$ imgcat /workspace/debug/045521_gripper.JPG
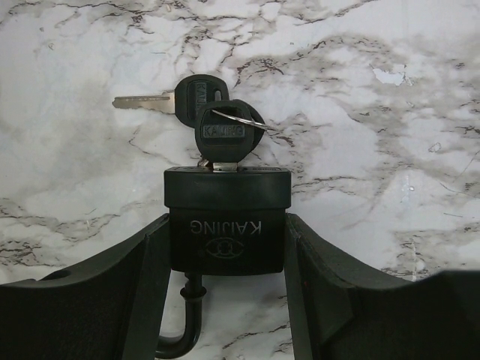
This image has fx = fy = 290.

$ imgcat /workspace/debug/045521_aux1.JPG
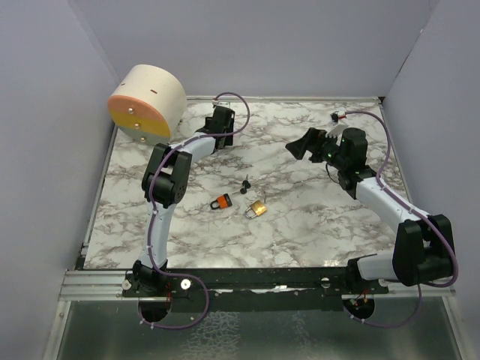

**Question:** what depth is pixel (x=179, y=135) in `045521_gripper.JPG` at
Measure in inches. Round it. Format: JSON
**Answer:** {"result_in": 6}

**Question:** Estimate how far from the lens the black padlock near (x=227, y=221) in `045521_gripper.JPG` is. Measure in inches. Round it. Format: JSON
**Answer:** {"result_in": 5}

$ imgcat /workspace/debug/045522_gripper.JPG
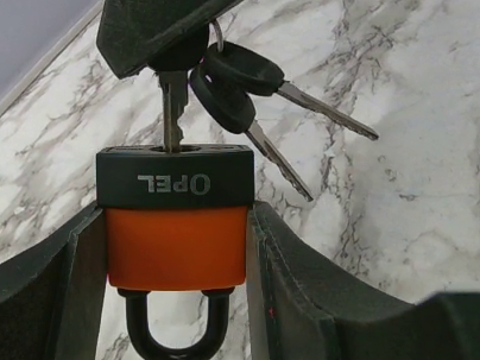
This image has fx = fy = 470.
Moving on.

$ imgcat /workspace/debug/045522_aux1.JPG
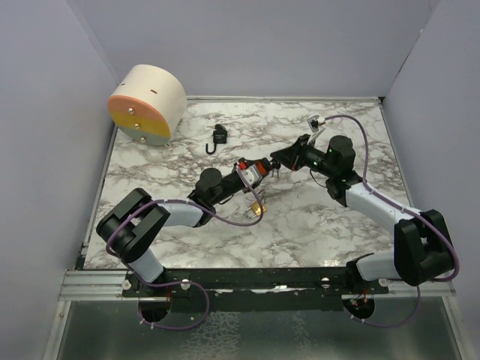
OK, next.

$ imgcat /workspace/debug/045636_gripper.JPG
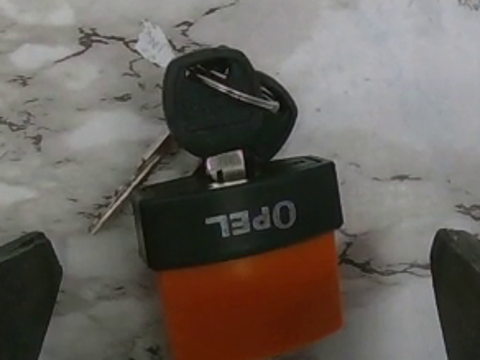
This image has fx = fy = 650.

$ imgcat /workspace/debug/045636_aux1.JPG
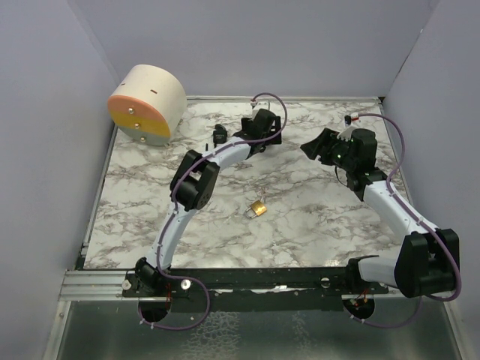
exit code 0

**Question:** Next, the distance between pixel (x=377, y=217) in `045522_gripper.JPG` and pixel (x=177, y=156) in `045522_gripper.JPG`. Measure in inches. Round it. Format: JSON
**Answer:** {"result_in": 8}

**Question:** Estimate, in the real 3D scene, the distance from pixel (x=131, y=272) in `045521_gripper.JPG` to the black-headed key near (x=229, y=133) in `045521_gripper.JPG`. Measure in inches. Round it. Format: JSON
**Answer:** {"result_in": 3}

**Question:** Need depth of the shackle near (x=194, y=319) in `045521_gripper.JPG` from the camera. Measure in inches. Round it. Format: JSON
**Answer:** {"result_in": 6}

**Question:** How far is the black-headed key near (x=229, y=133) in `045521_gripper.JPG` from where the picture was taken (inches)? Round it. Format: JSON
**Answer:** {"result_in": 5}

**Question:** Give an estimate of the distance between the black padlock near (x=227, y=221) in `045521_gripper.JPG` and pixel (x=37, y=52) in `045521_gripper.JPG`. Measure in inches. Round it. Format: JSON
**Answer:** {"result_in": 6}

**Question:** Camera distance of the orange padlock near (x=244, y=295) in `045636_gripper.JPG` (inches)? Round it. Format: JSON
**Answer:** {"result_in": 6}

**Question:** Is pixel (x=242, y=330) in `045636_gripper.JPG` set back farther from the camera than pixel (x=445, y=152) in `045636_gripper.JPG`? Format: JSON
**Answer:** {"result": false}

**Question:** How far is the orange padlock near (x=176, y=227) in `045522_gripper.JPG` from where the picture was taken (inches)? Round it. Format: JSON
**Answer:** {"result_in": 5}

